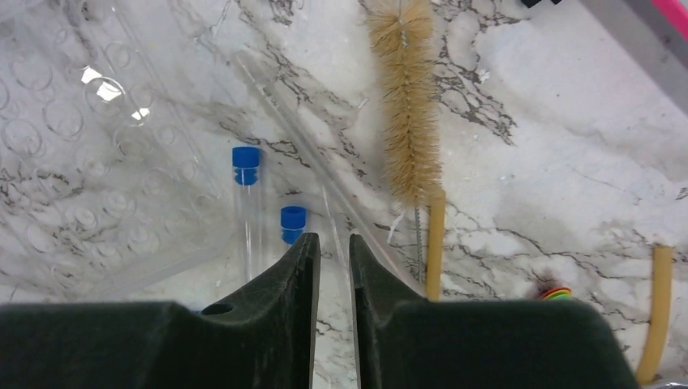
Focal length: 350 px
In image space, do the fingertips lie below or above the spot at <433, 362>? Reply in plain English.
The fingertips appear above the spot at <433, 362> in the frame.
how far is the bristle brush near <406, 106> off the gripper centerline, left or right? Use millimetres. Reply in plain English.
35 mm to the right, roughly.
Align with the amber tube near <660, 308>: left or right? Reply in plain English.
Going by the photo, right.
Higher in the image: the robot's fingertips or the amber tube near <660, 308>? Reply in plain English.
In the image, the robot's fingertips appear higher than the amber tube near <660, 308>.
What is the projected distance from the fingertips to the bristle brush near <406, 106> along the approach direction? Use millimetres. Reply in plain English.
About 61 mm.
